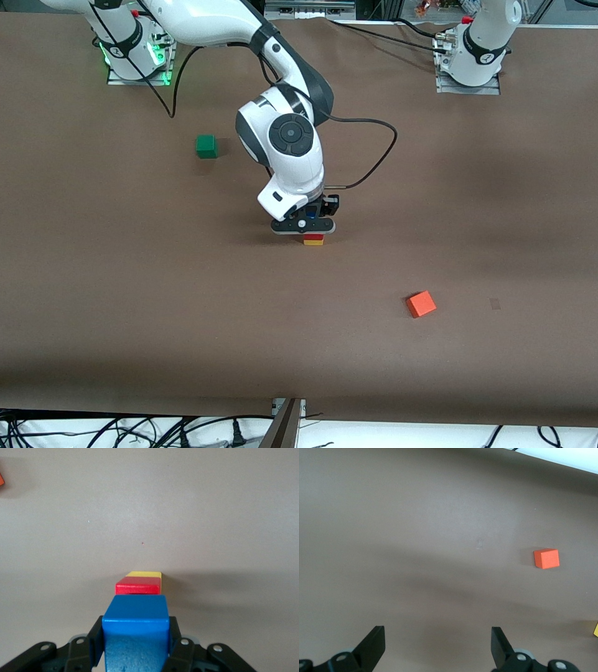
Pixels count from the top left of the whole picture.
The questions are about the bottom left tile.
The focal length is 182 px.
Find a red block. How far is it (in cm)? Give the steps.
Location: (139, 586)
Endpoints: (115, 585), (160, 585)
Size in the image = 160 - 115 = 45 px
Actual size ~ 4.9 cm
Distance = focal length * actual size / size in the image = 182 * 4.9 / 45 = 19.8 cm
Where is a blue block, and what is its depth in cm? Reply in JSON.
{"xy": [135, 627], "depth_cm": 13.3}
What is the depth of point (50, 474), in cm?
29.6
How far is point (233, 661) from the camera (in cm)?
9.6
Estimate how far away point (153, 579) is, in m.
0.231
